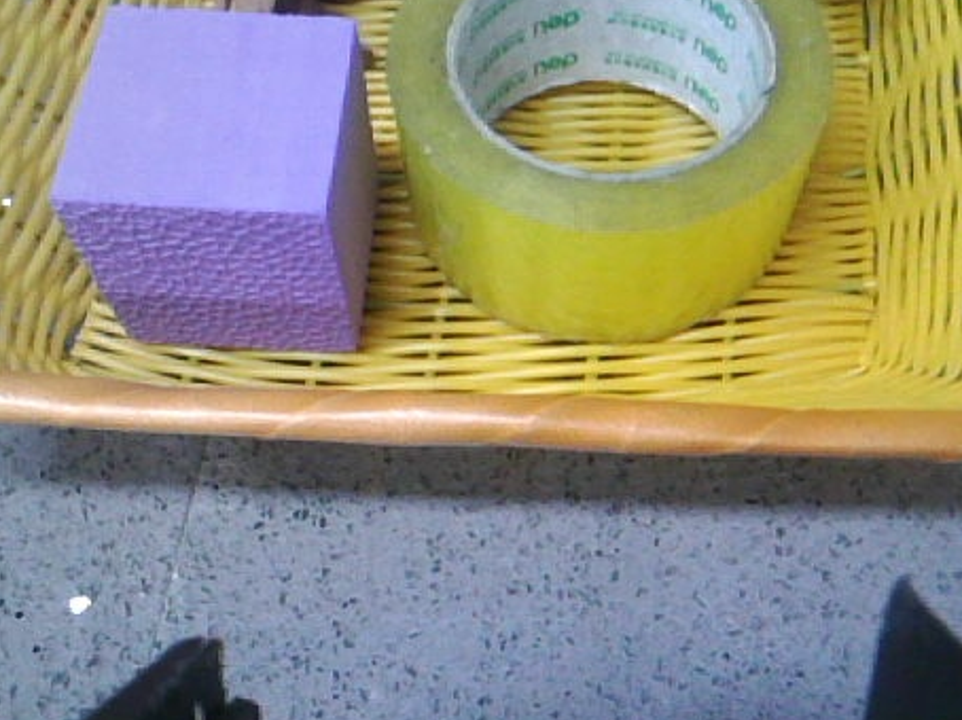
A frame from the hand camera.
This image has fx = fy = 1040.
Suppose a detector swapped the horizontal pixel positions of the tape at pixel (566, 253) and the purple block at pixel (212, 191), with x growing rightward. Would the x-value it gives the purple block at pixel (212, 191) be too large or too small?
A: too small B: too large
B
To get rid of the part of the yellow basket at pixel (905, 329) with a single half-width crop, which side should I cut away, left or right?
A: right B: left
A
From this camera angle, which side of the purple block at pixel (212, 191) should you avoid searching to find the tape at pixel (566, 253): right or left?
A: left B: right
A
